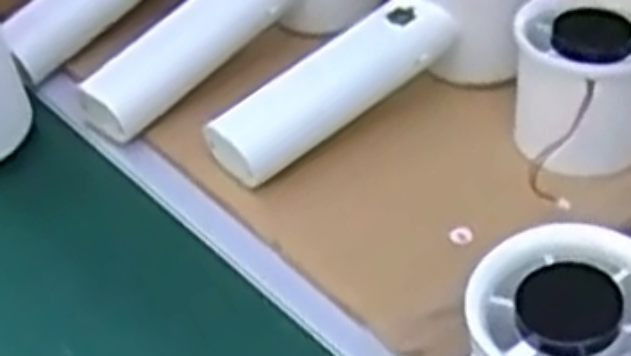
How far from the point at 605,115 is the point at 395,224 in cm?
8.6

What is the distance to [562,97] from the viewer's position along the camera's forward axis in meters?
0.461

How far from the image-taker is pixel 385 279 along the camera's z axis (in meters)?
0.445

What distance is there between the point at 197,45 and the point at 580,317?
23.0 cm

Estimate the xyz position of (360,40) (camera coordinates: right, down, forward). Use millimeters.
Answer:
(18, -55, 501)

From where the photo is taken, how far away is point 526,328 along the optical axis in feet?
1.182

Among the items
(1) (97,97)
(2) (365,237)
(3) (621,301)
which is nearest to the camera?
(3) (621,301)

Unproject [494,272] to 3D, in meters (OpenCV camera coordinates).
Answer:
(0.052, 0.028, 0.370)

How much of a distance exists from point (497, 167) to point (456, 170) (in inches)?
0.61

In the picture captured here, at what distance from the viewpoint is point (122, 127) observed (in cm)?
50.8

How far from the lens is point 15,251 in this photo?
51.4cm

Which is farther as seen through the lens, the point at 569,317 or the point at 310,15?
the point at 310,15

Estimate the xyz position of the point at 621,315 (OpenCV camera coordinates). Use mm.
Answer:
(85, 38, 354)

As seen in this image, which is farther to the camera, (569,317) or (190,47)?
(190,47)

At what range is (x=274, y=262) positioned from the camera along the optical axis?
1.489 feet

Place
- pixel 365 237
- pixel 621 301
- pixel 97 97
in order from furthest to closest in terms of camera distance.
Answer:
pixel 97 97
pixel 365 237
pixel 621 301

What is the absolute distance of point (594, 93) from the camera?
1.499 ft

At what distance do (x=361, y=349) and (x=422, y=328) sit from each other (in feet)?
0.073

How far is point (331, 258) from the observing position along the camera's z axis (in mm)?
456

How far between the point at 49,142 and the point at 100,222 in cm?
4.3

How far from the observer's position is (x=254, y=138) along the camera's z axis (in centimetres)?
48.2

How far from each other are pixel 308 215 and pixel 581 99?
0.356 ft

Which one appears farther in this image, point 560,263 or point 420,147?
point 420,147
